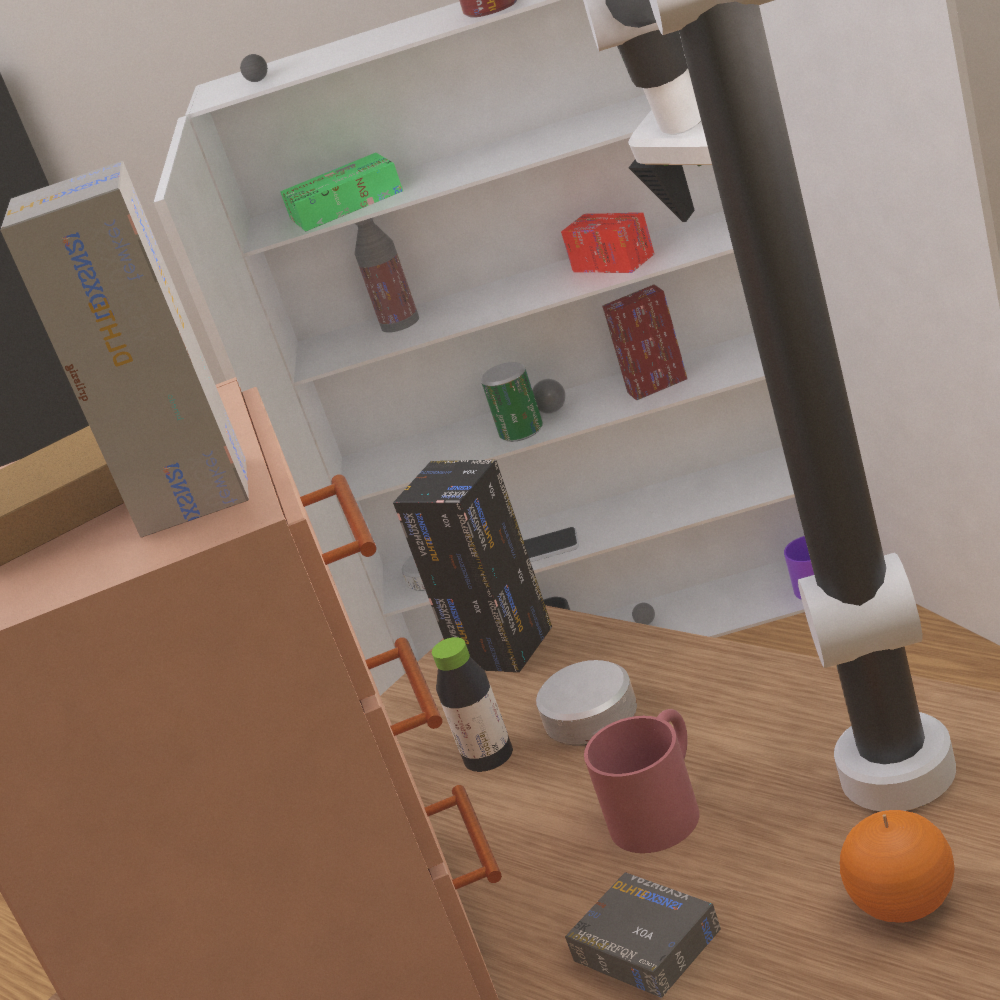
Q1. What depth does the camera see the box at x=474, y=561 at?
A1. 1.59 m

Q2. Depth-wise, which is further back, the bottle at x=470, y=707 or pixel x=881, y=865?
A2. The bottle at x=470, y=707

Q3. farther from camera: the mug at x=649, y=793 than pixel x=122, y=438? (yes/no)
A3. Yes

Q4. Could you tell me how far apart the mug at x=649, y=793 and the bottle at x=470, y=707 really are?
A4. 0.21 m

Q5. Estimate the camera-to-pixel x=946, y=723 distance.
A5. 1.40 m

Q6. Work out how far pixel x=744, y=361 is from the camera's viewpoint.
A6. 2.80 m

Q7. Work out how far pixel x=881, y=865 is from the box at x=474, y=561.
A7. 0.53 m

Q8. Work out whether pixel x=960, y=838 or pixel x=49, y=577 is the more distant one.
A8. Pixel x=960, y=838

